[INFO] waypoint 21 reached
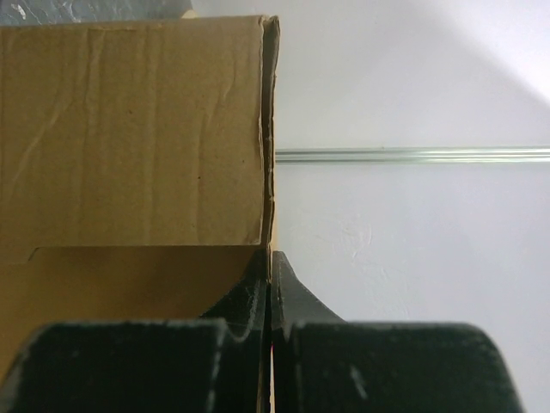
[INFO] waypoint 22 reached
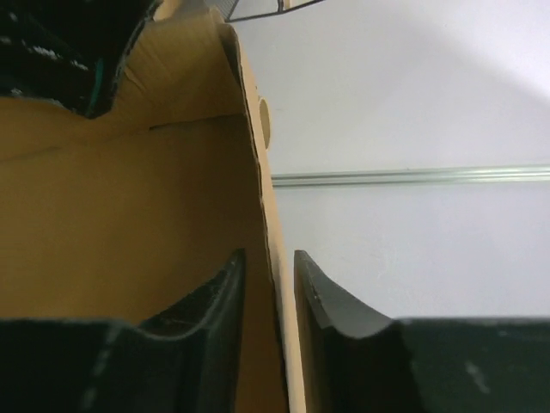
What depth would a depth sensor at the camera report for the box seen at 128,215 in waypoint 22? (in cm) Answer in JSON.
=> {"estimate_cm": 18.9}
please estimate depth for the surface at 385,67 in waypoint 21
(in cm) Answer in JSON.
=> {"estimate_cm": 64.7}
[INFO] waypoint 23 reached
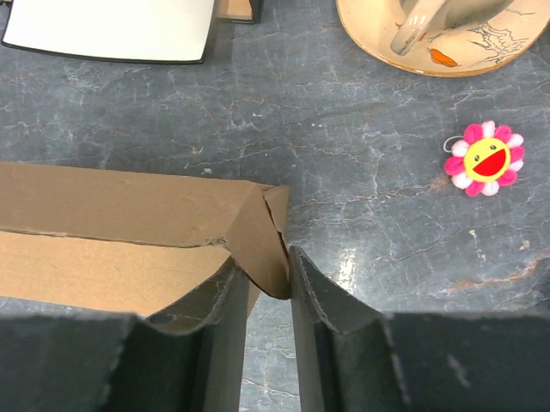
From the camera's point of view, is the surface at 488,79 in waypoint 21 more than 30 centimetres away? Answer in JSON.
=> {"estimate": true}
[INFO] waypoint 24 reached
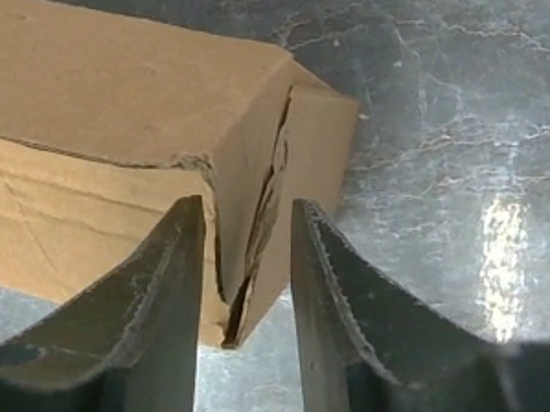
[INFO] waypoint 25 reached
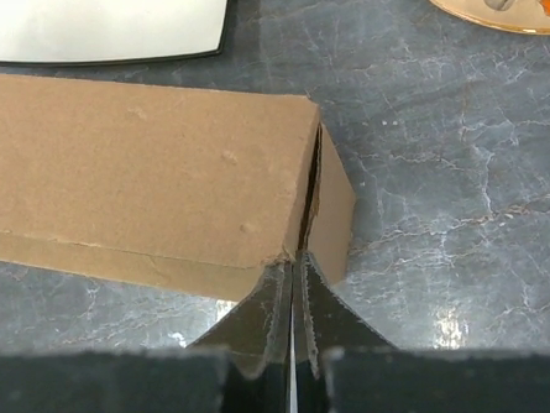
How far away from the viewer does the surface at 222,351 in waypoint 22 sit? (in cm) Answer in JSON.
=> {"estimate_cm": 8.0}
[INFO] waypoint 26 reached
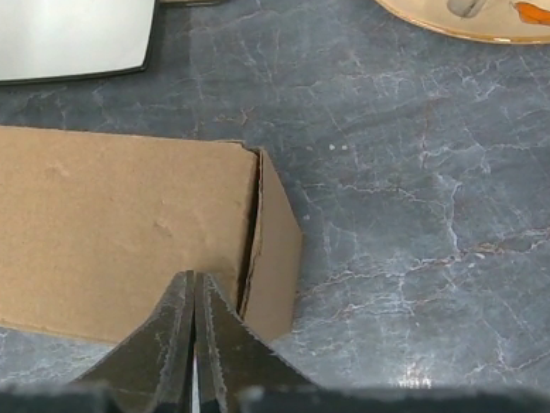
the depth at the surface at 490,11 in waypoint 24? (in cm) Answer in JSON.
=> {"estimate_cm": 31.7}
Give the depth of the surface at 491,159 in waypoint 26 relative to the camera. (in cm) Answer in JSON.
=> {"estimate_cm": 32.9}
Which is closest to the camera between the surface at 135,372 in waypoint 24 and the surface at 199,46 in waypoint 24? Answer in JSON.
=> {"estimate": "surface at 135,372 in waypoint 24"}
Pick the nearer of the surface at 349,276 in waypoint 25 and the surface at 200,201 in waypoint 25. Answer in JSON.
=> {"estimate": "surface at 200,201 in waypoint 25"}
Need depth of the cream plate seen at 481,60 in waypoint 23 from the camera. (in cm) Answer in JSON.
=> {"estimate_cm": 29.8}
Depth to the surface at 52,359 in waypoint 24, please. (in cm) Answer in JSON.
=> {"estimate_cm": 7.4}
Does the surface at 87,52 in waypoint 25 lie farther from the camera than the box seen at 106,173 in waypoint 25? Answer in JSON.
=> {"estimate": true}
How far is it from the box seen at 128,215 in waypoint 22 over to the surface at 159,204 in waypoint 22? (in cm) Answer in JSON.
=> {"estimate_cm": 1.9}
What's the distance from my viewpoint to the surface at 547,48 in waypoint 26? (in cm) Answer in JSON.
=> {"estimate_cm": 33.5}
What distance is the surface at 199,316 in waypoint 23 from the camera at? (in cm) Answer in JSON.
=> {"estimate_cm": 7.7}
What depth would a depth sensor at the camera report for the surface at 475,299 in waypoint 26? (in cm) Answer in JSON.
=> {"estimate_cm": 31.8}
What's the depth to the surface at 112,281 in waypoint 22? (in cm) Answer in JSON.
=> {"estimate_cm": 18.7}
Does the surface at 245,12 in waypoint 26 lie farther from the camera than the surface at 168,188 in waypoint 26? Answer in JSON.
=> {"estimate": true}
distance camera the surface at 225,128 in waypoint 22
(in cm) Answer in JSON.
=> {"estimate_cm": 18.8}
